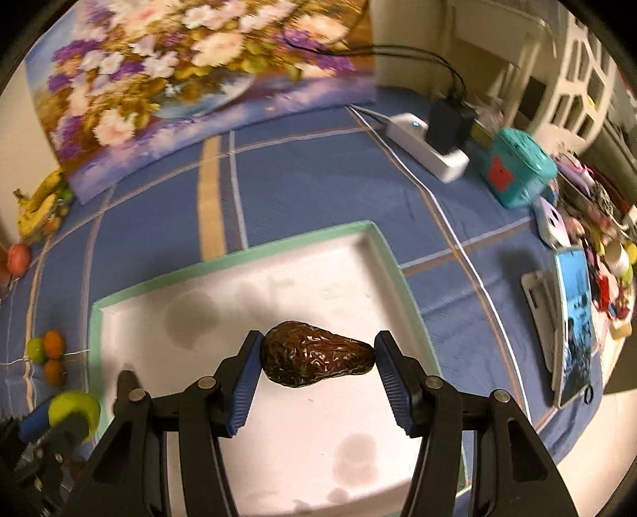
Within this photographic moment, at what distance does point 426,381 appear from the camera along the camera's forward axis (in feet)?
0.246

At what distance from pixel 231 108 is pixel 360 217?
0.882 feet

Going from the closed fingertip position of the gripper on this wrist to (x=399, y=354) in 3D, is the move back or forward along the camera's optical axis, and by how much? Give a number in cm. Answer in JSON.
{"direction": "back", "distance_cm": 3.7}

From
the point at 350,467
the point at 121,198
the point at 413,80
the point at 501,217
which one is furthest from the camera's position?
the point at 413,80

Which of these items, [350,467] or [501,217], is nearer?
[350,467]

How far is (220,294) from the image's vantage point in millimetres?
200

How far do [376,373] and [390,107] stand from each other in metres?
0.410

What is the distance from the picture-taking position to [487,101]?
0.310 meters

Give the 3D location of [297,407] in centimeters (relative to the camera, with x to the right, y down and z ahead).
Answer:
(-1.4, 9.8, 15.9)

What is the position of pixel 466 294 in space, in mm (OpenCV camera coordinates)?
(135, 20, 191)

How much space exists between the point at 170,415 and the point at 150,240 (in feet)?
0.778

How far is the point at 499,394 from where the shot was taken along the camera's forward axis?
60 mm

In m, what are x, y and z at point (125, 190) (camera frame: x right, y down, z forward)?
(-0.307, -0.132, 0.283)

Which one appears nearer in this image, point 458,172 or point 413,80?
point 458,172

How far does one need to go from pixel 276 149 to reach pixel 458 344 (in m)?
0.299

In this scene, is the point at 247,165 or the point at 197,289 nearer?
the point at 197,289

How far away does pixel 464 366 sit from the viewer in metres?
0.164

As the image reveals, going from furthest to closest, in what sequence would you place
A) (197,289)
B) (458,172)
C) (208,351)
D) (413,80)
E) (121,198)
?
1. (413,80)
2. (121,198)
3. (458,172)
4. (197,289)
5. (208,351)

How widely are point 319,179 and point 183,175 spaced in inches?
7.38

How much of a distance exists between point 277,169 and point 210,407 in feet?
0.838

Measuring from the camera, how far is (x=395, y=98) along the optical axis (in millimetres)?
359

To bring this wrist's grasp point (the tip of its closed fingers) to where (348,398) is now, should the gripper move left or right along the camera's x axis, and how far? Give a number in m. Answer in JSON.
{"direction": "right", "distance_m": 0.021}

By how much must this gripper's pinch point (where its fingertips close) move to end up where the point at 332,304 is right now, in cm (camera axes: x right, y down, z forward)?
(1.1, -1.2, 6.4)

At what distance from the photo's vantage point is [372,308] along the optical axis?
7.50 inches

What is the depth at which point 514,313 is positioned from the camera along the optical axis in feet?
0.586

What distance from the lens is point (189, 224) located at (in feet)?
0.766

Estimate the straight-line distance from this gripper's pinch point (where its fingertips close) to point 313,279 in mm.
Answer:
80
